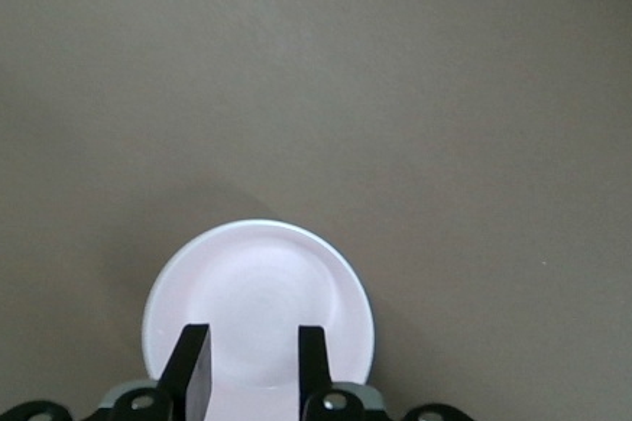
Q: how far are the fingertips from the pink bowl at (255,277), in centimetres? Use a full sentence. The gap between the jaw tips and the pink bowl at (255,277) is about 17.3 cm.
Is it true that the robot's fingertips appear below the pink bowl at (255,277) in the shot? Yes.
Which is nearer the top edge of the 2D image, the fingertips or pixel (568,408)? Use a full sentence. The fingertips are nearer the top of the 2D image than pixel (568,408).
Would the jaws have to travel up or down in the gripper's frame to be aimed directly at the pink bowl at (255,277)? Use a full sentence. For pointing at the pink bowl at (255,277), the required vertical shift in the gripper frame is down.
